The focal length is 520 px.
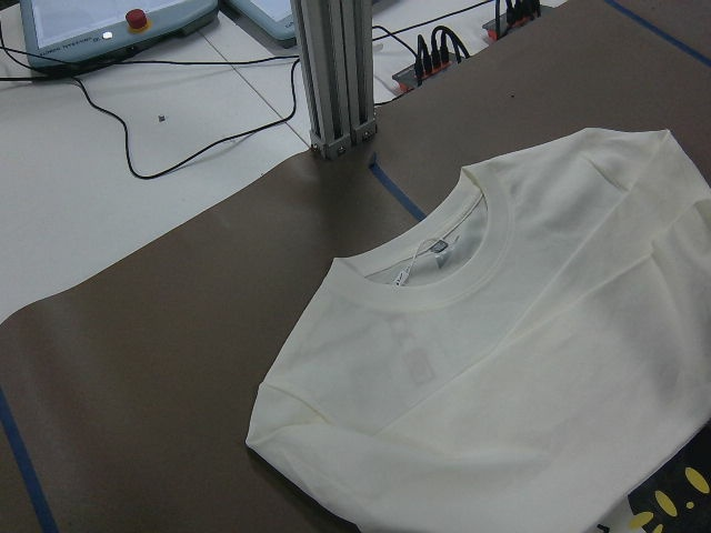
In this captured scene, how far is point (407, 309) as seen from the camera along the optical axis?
457mm

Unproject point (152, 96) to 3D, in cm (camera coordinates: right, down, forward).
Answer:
(-30.1, -25.7, 76.3)

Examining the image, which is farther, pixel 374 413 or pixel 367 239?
pixel 367 239

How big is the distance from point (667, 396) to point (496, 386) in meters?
0.132

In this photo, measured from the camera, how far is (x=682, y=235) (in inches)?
18.89

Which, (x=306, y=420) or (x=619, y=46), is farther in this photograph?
(x=619, y=46)

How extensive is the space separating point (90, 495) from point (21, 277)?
1.126 feet

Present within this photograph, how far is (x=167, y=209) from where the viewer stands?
0.659 m

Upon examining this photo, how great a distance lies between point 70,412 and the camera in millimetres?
426

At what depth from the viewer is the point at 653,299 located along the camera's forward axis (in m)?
0.449

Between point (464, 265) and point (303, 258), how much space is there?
0.493 feet

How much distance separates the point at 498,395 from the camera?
41.4 centimetres

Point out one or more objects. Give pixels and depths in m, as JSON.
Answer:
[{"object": "aluminium post", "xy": [333, 77], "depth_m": 0.460}]

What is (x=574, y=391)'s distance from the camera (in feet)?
1.351

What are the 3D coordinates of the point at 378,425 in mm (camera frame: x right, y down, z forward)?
(17, 124, 408)

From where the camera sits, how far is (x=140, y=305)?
1.548 feet

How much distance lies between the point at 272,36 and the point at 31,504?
26.36 inches
